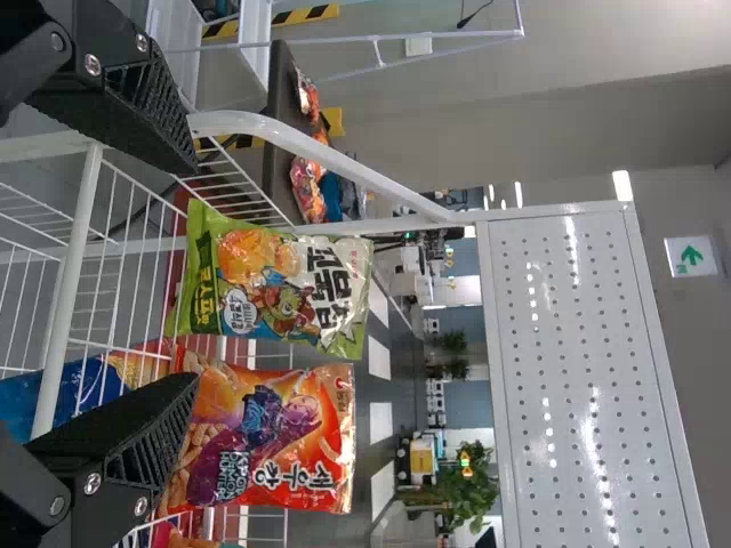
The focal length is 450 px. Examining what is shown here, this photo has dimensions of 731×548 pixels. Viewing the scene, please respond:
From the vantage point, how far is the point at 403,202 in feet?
1.71

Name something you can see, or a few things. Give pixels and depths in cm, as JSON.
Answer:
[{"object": "green bag", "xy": [274, 279], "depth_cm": 53.4}]

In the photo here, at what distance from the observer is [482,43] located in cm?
185.6

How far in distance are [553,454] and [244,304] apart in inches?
14.87

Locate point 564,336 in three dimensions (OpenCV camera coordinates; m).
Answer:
(0.222, 0.075, 0.514)

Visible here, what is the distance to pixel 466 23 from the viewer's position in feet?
6.39

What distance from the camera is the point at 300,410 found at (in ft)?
1.64

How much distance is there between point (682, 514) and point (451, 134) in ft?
6.08

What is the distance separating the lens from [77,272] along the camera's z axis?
1.216 ft

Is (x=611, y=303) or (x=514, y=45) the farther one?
(x=514, y=45)

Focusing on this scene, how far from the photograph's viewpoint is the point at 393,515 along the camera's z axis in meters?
6.17

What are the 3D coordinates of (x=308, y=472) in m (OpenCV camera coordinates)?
(-0.067, 0.220, 0.491)

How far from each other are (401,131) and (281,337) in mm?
1724

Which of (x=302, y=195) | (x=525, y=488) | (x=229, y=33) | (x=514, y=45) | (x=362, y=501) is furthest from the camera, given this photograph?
(x=362, y=501)

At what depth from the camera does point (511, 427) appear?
0.50m

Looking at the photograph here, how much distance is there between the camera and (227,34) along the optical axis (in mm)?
2354

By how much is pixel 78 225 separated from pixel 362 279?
1.063ft

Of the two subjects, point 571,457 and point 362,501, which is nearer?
point 571,457
